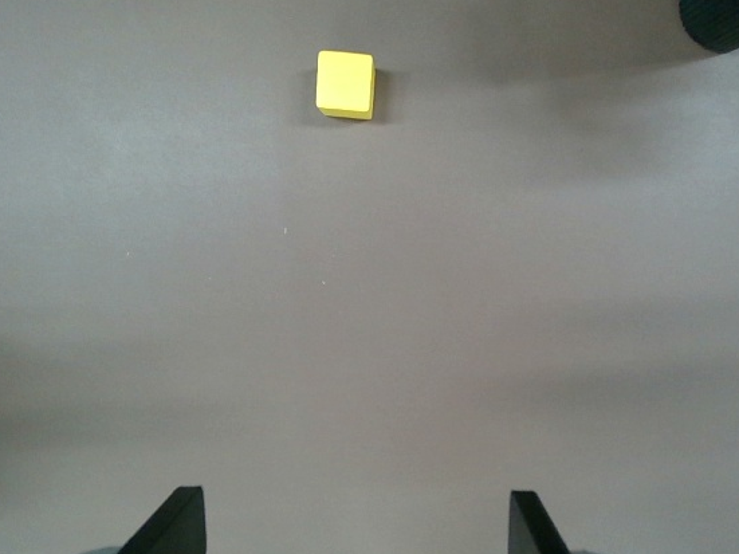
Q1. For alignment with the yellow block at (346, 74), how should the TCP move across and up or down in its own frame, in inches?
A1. Move 1.2 in left and 9.4 in up.

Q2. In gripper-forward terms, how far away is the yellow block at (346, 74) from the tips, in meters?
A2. Roughly 0.331 m.

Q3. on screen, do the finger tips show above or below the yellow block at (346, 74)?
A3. In the frame, the finger tips are below the yellow block at (346, 74).

